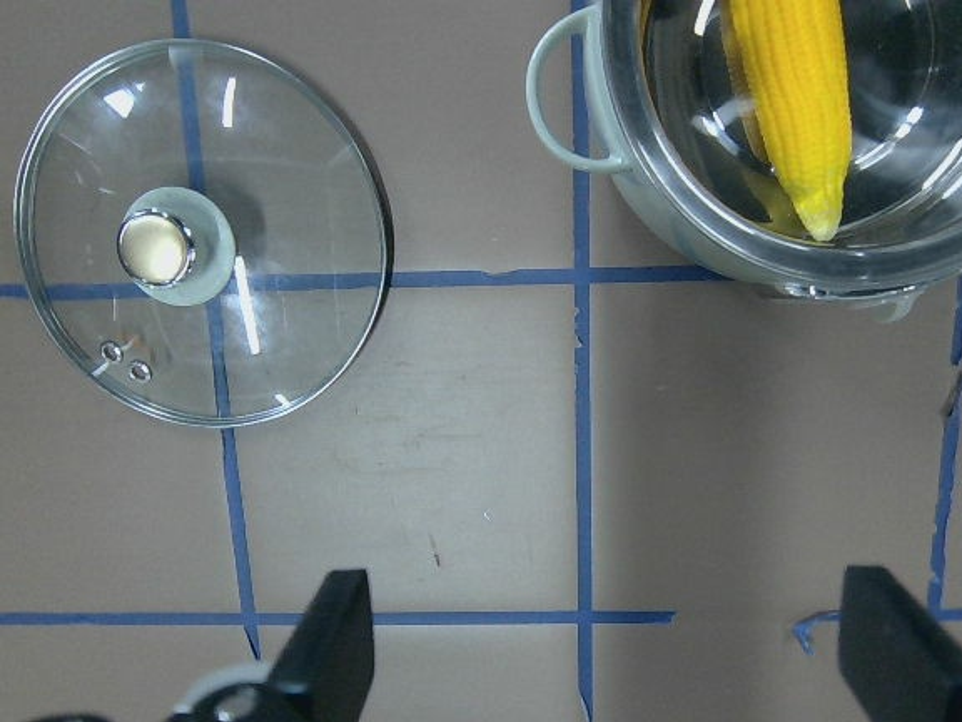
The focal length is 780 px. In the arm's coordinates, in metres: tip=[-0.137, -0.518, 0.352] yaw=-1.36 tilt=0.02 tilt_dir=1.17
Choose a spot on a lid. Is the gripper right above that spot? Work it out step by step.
Lid: pixel (206, 238)
Spot straight below the gripper: (586, 353)
Error right in the image ~ -0.220 m
Error up in the image ~ 0.077 m
Image right, in the arm's axes = (cos(yaw), sin(yaw)) = (cos(-1.36), sin(-1.36)) = (0.209, -0.978)
Image up, in the arm's axes = (-sin(yaw), cos(yaw)) = (0.978, 0.209)
Move = error right * image right + error up * image up = -0.220 * (0.209, -0.978) + 0.077 * (0.978, 0.209) = (0.029, 0.231) m
New position = tip + move = (-0.137, -0.518) + (0.029, 0.231) = (-0.108, -0.287) m
Distance to move = sqrt(0.029**2 + 0.231**2) = 0.233 m
Lined up (within 0.02 m)? 0.233 >= 0.02, so no
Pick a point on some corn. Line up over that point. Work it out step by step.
Corn: pixel (789, 42)
Spot straight below the gripper: (586, 353)
Error right in the image ~ 0.096 m
Error up in the image ~ 0.162 m
Image right, in the arm's axes = (cos(yaw), sin(yaw)) = (cos(-1.36), sin(-1.36)) = (0.209, -0.978)
Image up, in the arm's axes = (-sin(yaw), cos(yaw)) = (0.978, 0.209)
Move = error right * image right + error up * image up = 0.096 * (0.209, -0.978) + 0.162 * (0.978, 0.209) = (0.178, -0.060) m
New position = tip + move = (-0.137, -0.518) + (0.178, -0.060) = (0.041, -0.578) m
Distance to move = sqrt(0.178**2 + (-0.060)**2) = 0.188 m
Already lined up (within 0.02 m)? 0.188 >= 0.02, so no
